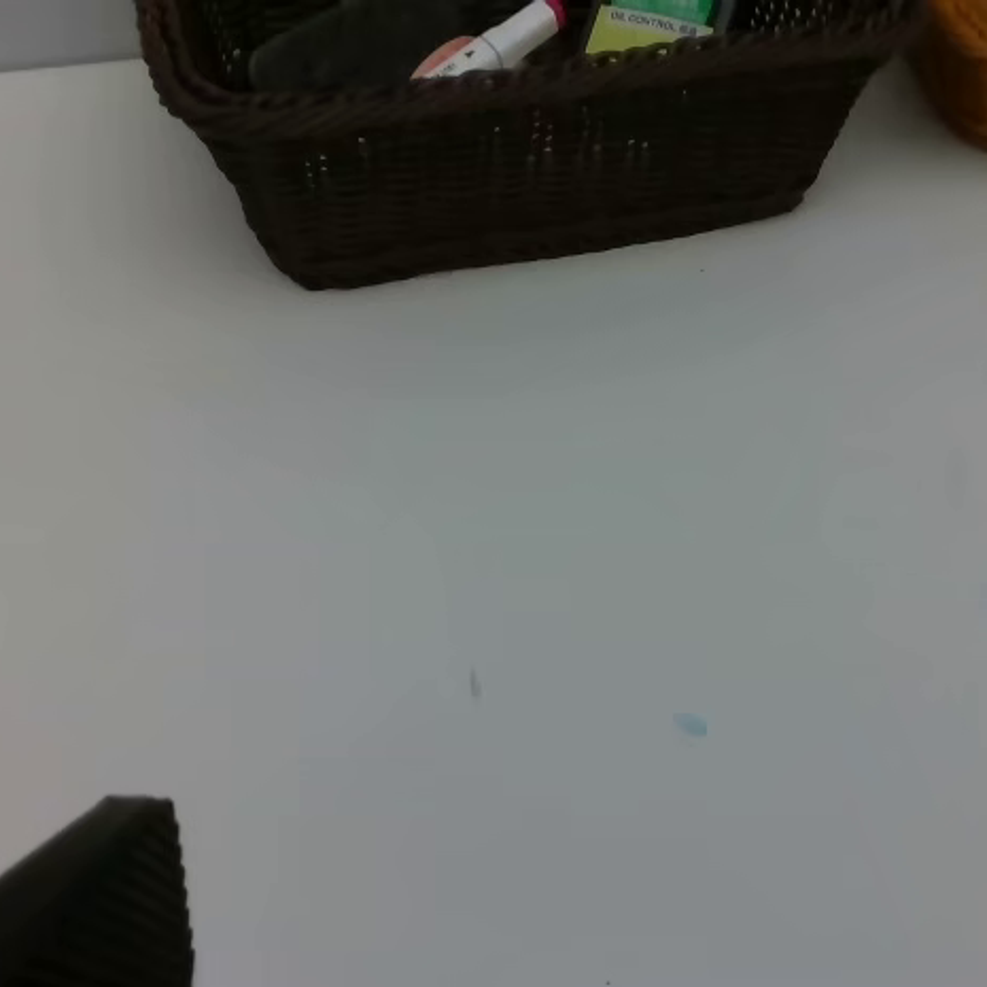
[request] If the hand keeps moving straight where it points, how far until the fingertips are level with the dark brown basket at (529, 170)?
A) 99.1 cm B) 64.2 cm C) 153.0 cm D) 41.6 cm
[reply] D
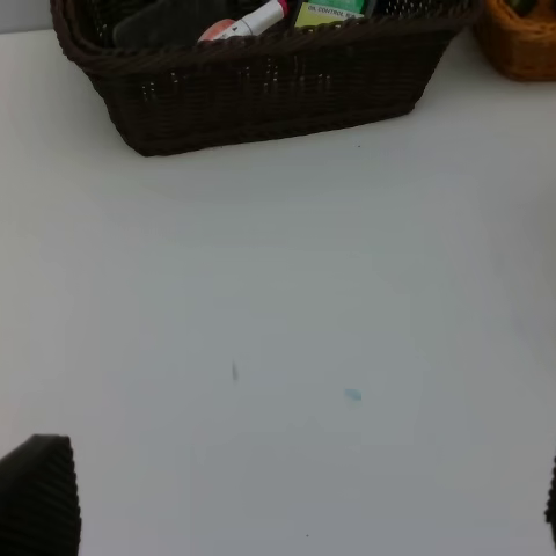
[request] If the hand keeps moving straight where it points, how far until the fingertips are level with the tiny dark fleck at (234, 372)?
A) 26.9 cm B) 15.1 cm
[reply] A
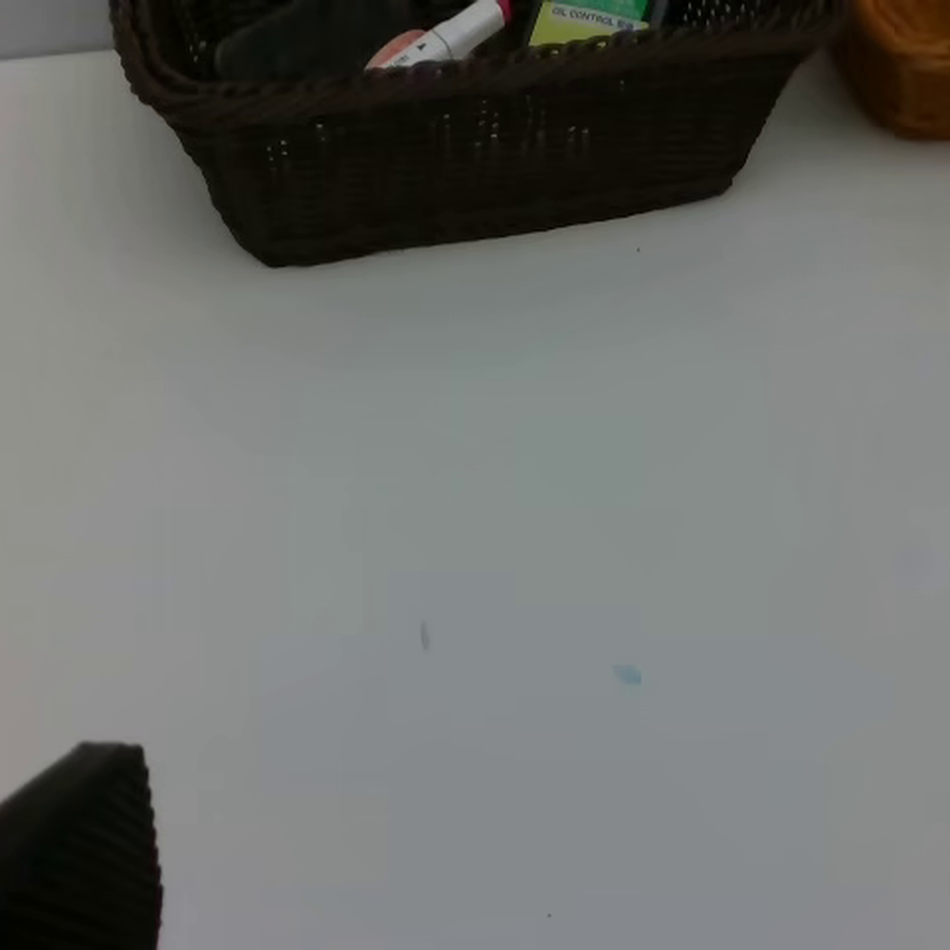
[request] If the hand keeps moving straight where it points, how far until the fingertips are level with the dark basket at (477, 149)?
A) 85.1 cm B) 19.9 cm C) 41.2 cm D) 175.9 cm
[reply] C
